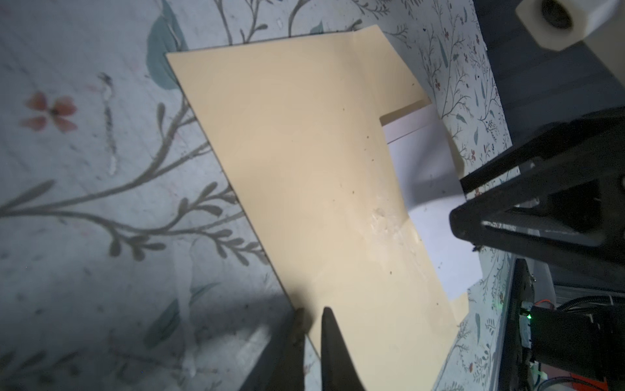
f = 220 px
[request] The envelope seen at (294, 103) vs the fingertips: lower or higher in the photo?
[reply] higher
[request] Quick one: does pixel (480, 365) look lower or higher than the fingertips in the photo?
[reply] lower
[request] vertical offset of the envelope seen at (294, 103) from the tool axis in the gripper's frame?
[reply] up: 3.0 inches
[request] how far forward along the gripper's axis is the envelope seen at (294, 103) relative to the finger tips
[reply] 2.1 inches
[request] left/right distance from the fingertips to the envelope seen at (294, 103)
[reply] left: 0.3 inches
